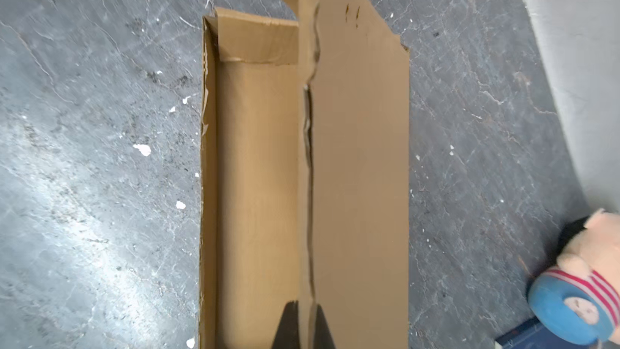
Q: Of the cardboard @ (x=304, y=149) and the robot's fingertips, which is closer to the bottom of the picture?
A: the robot's fingertips
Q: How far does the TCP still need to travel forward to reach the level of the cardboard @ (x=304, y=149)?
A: 1.8 centimetres
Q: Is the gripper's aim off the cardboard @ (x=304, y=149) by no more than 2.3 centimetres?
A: no
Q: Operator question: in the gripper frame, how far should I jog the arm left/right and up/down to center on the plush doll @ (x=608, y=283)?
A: right by 37.2 centimetres; down by 16.8 centimetres
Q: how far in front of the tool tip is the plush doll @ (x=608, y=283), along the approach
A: 15.4 centimetres
